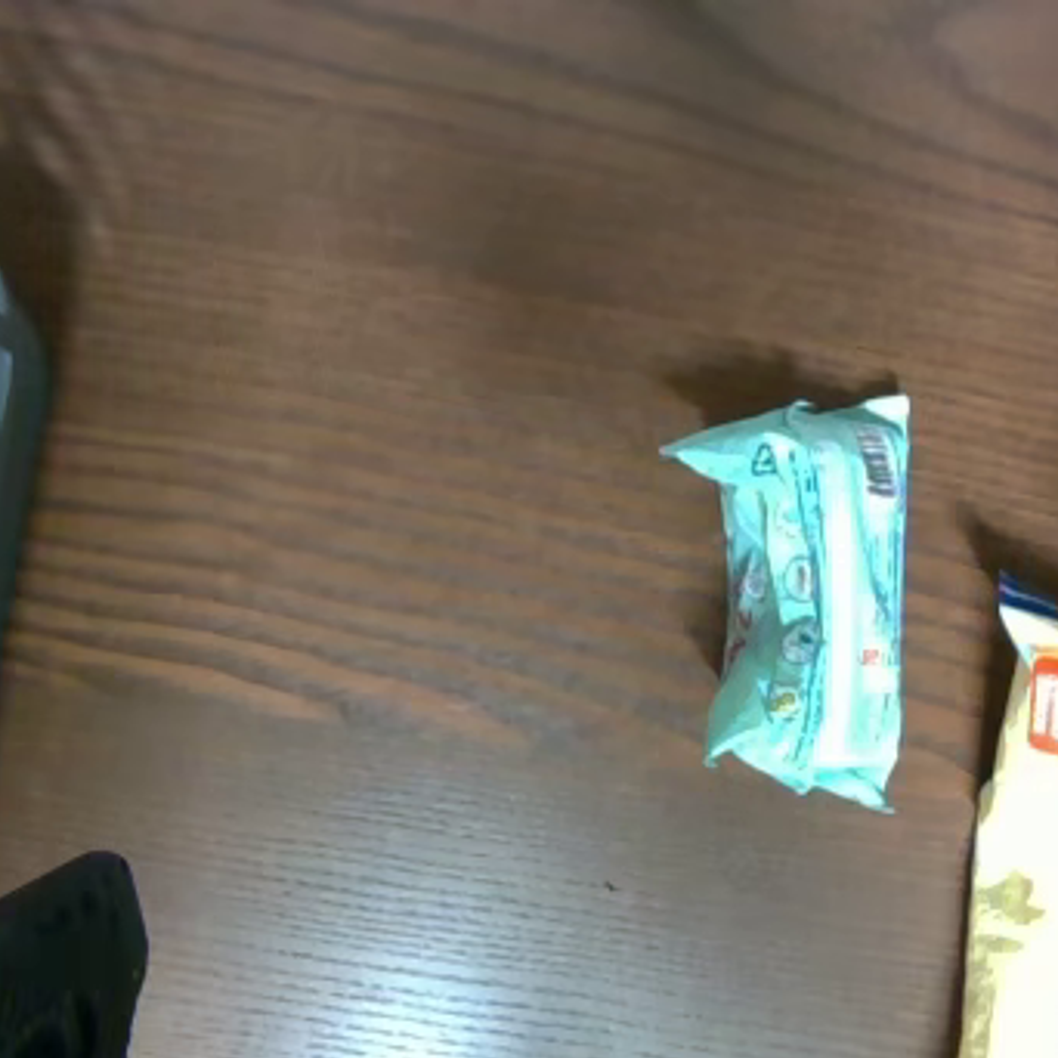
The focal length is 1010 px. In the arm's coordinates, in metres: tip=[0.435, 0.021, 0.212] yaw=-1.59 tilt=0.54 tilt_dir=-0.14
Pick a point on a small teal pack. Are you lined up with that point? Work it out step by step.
Small teal pack: pixel (805, 465)
Going straight down, the gripper lands at: (558, 724)
Gap right in the picture ≈ 0.067 m
Gap up in the picture ≈ 0.076 m
Picture right, in the arm's axes = (cos(yaw), sin(yaw)) = (cos(-1.59), sin(-1.59)) = (-0.019, -1.000)
Picture up, in the arm's axes = (-sin(yaw), cos(yaw)) = (1.000, -0.019)
Move = gap right × picture right + gap up × picture up = 0.067 × (-0.019, -1.000) + 0.076 × (1.000, -0.019) = (0.075, -0.068) m
Goal = tip + move = (0.435, 0.021) + (0.075, -0.068) = (0.510, -0.047) m
Distance to move = √(0.075² + (-0.068)²) = 0.101 m
Lined up (within 0.02 m)? 0.101 ≥ 0.02, so no
